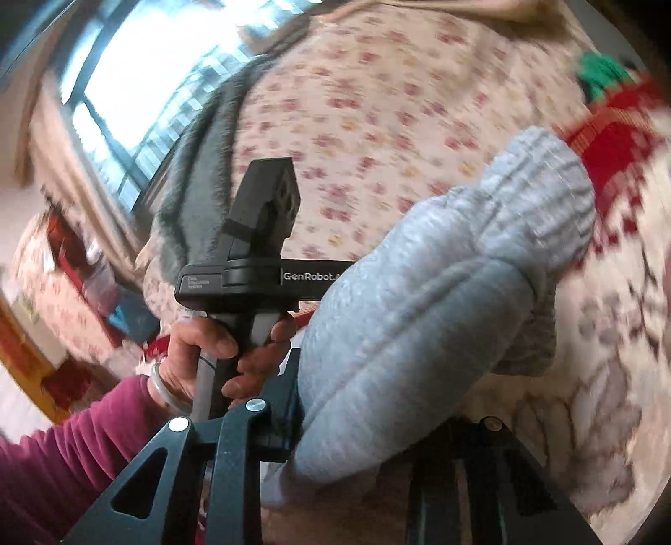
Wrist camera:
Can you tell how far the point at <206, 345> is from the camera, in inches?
6.1
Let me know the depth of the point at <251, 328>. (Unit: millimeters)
167
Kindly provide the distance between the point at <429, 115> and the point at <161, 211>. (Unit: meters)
0.683
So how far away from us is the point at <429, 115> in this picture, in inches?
14.1
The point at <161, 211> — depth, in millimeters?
577
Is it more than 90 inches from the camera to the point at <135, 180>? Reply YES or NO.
NO
